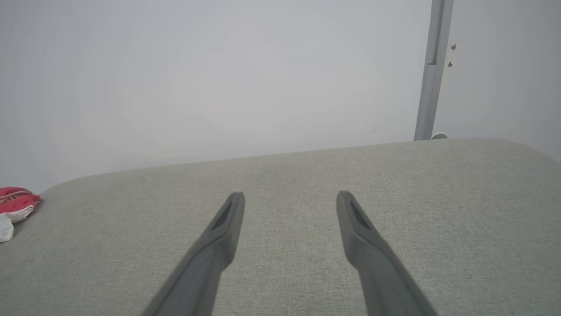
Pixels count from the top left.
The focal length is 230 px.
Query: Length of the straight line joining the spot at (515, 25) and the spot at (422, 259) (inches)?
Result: approx. 25.3 inches
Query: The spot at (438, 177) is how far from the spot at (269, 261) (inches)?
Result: approx. 10.1 inches
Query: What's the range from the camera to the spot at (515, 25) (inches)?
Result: approx. 19.5 inches
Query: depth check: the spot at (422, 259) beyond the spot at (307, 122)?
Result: no
